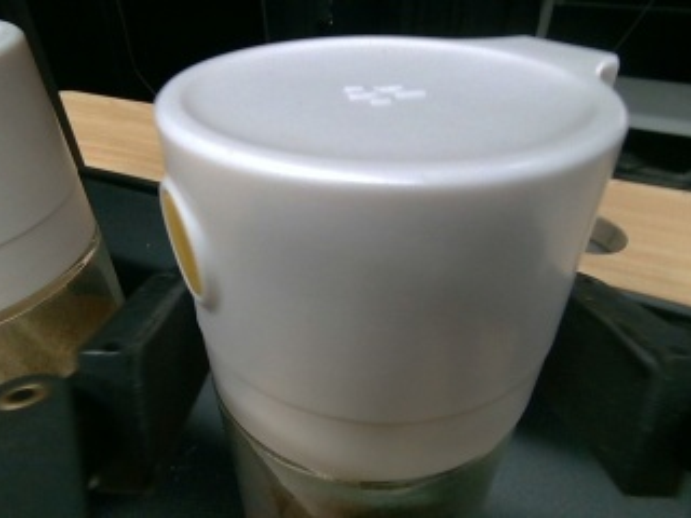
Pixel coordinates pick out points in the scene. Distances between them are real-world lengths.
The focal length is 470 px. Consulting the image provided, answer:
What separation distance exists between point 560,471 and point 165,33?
147.2 centimetres

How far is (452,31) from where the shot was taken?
1.732m

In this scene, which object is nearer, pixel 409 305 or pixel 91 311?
pixel 409 305

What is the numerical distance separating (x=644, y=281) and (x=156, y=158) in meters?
0.347

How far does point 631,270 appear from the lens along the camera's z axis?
10.37 inches

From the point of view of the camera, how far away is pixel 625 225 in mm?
302

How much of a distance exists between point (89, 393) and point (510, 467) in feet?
0.454

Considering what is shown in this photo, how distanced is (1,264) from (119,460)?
0.170ft

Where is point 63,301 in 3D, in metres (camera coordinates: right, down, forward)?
(-0.067, 0.010, 0.109)

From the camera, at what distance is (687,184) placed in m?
1.639

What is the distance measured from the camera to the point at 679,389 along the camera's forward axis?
6.6cm

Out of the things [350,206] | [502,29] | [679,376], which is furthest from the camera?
[502,29]

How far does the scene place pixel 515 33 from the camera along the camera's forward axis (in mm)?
1634

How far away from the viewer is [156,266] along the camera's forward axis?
239 millimetres

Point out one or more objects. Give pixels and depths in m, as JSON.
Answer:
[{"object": "white-capped jar", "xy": [389, 249], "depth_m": 0.045}]

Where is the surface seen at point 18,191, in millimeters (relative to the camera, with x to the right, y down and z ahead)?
(-66, -14, 91)

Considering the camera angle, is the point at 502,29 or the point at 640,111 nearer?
the point at 640,111

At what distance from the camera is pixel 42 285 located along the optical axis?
0.334ft
